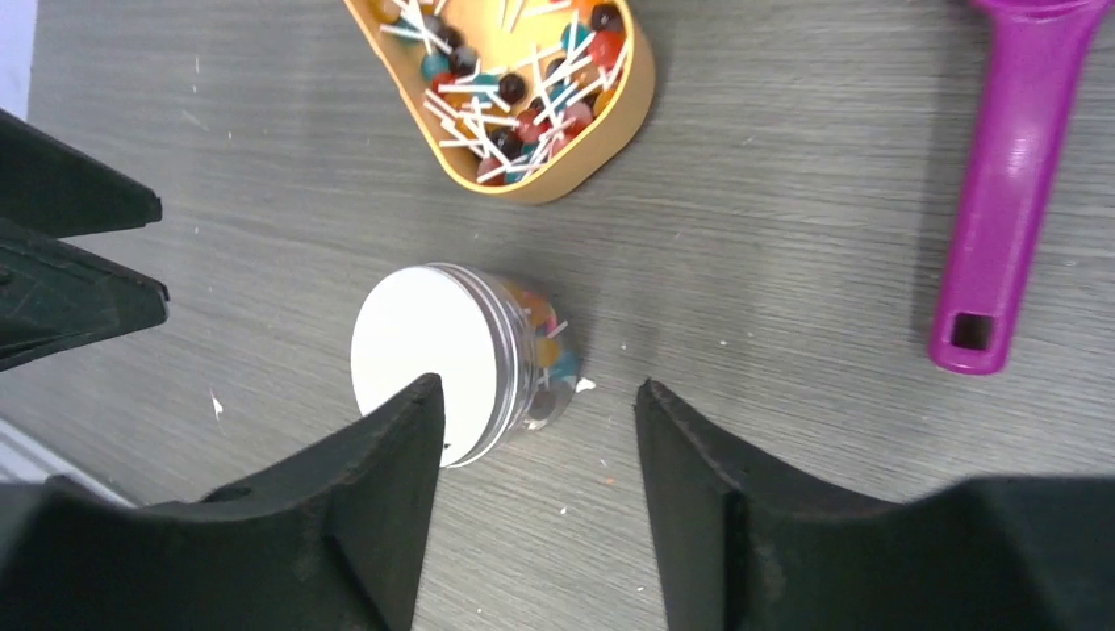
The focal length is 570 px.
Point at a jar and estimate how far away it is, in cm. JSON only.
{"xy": [454, 322], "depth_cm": 22.2}
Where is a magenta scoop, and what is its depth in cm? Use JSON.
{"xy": [1043, 32], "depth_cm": 16.3}
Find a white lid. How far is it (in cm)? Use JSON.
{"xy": [420, 334], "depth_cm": 23.0}
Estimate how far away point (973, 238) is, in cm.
18.1
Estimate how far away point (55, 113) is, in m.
0.494
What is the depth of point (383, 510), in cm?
9.4
